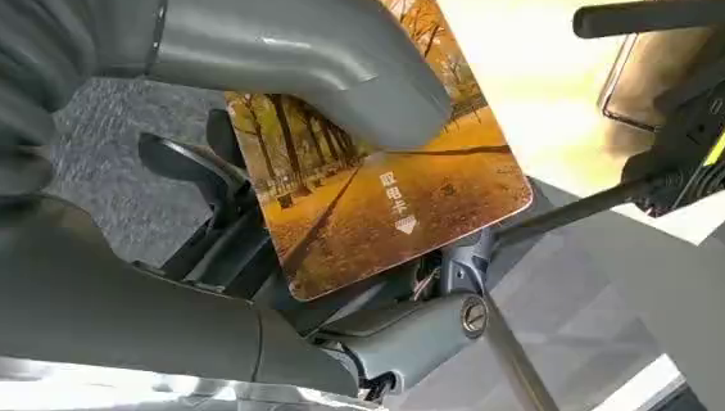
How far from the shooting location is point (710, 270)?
3.024 ft

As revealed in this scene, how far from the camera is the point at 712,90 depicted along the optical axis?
284mm

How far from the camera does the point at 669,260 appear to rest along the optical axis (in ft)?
3.235

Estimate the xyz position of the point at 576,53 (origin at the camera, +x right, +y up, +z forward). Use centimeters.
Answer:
(12.3, 8.8, 30.4)

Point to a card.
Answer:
(380, 180)

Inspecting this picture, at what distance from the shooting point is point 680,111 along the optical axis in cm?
30.5

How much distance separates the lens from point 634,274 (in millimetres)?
1022

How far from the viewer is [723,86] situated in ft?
0.917

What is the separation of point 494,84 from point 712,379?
0.818 metres

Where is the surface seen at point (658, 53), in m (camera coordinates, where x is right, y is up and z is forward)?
(0.184, 0.095, 0.322)

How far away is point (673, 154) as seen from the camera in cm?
31.5

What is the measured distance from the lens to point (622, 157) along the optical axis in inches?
15.24
